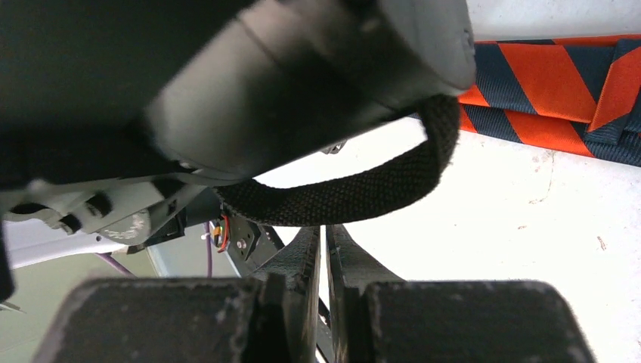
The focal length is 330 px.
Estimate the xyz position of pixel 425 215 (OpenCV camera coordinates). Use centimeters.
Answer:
(7.6, 2.5, 24.4)

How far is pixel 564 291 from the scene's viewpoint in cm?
18.6

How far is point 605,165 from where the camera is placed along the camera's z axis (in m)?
0.162

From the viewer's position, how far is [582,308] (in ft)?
0.593

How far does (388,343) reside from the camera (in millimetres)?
30

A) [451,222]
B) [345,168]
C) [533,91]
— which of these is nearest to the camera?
[533,91]

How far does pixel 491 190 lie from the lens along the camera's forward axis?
20.5 centimetres

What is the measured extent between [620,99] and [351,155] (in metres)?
0.181

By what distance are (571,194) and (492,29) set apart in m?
0.103

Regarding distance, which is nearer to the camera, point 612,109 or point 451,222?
point 612,109

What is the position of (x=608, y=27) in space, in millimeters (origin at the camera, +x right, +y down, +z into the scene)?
(135, -73, 152)

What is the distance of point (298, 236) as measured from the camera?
11.3 centimetres

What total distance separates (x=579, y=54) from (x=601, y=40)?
0.034 ft

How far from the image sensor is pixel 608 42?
5.89 inches

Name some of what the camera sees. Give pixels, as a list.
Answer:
- black strap [355,189]
- tie [544,83]

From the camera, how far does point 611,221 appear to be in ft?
0.541

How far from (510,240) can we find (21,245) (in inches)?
14.92

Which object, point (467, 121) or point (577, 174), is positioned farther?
point (467, 121)
